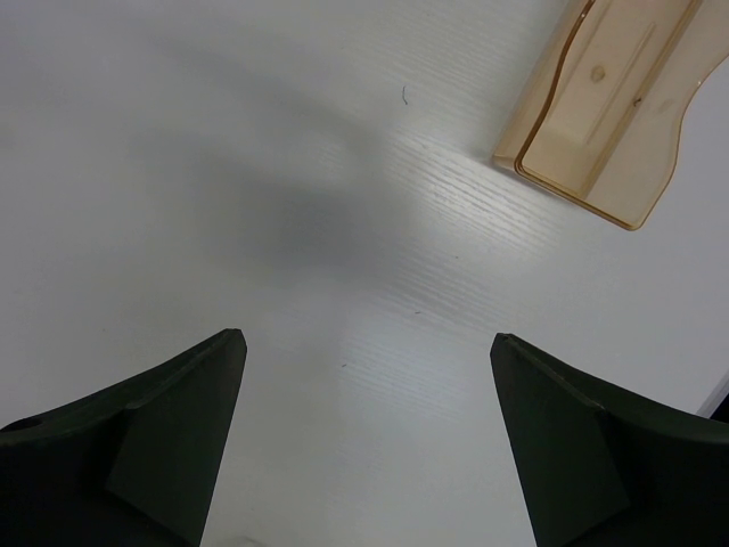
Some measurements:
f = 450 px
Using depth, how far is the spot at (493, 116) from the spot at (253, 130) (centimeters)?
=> 15.3 centimeters
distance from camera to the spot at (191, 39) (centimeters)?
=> 26.9 centimeters
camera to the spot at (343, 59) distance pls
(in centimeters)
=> 27.4 centimeters
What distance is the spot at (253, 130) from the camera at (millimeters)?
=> 285 millimeters
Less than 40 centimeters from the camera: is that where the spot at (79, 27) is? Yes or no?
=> Yes
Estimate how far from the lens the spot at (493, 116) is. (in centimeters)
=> 28.4 centimeters
